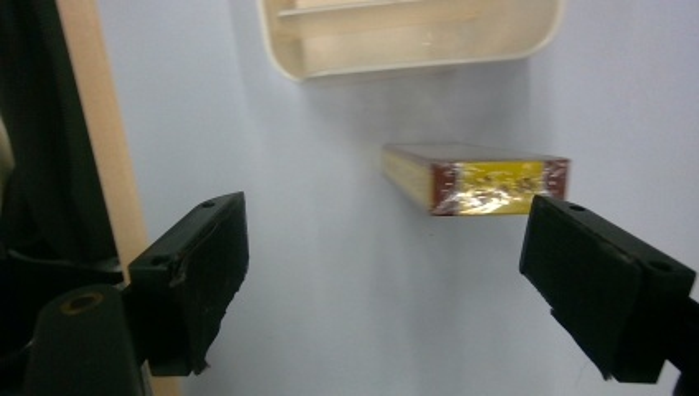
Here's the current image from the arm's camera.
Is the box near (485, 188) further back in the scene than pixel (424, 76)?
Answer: No
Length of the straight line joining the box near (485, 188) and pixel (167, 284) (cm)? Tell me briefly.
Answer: About 12.3 centimeters, straight-line.
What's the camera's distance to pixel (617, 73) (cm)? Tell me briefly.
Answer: Somewhere near 26.4 centimeters.
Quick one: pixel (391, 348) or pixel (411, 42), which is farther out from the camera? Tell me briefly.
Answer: Pixel (391, 348), by depth.
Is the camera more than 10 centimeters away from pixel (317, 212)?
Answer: Yes
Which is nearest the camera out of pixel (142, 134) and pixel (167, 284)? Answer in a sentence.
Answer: It's pixel (167, 284).
